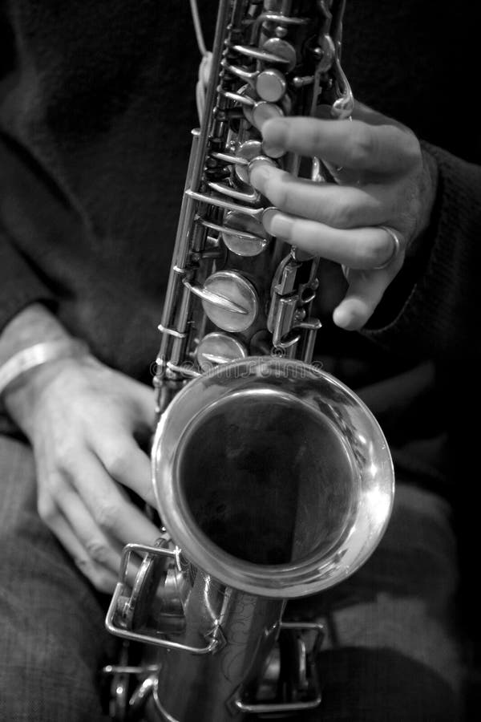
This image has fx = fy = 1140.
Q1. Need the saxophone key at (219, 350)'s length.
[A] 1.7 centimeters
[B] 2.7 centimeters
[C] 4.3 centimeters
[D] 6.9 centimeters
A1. B

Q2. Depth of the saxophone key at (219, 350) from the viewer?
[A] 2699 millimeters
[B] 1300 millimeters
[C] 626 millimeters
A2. C

